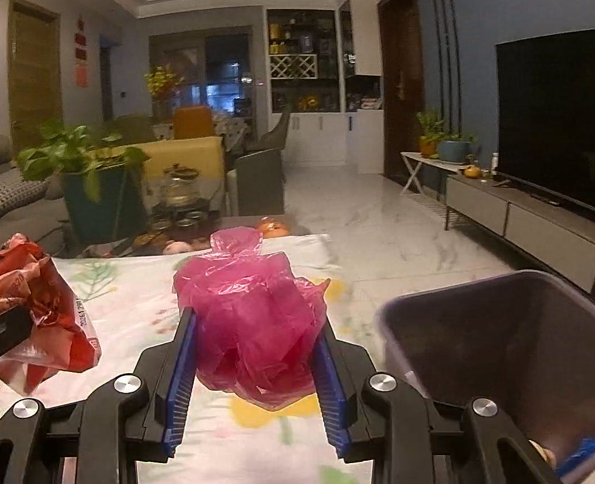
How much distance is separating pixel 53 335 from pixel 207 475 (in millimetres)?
125

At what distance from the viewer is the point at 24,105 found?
2145 mm

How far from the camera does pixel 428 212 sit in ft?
8.629

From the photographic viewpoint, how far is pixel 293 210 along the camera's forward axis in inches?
110.61

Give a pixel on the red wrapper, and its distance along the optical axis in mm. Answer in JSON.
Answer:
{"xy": [41, 311], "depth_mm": 144}

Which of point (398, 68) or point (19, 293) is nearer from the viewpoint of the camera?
point (19, 293)

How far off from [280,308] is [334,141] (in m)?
4.882

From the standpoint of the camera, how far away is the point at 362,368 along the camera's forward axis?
88 millimetres

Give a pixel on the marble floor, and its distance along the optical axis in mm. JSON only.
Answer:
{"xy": [397, 231], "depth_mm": 2274}

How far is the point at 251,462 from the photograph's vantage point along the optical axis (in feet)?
0.618

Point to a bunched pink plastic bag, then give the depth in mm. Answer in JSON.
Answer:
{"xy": [250, 316], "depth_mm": 102}

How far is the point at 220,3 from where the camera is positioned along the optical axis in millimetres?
3878

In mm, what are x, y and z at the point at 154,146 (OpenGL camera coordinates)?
(-904, 612, -2049)

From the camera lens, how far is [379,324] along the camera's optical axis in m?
0.280

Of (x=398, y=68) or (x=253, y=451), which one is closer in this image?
(x=253, y=451)

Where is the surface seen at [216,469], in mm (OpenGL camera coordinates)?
(-46, -143, -182)

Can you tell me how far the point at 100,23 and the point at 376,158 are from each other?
4028 millimetres

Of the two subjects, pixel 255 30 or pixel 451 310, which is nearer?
pixel 451 310

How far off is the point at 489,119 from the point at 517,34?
0.681m

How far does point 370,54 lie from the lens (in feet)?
12.746
